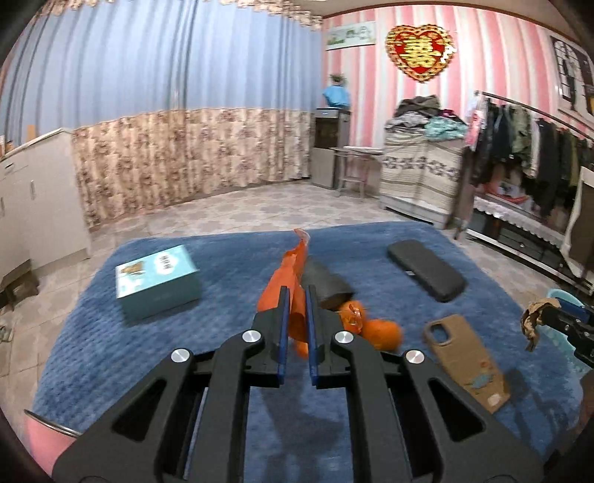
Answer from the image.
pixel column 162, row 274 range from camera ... 24.9 centimeters
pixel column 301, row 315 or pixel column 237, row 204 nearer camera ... Pixel column 301, row 315
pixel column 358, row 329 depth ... 22.5 centimeters
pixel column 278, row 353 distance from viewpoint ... 6.9 centimeters
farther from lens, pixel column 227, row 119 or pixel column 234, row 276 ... Pixel column 227, row 119
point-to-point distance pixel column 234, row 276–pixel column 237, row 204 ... 195.2 centimeters
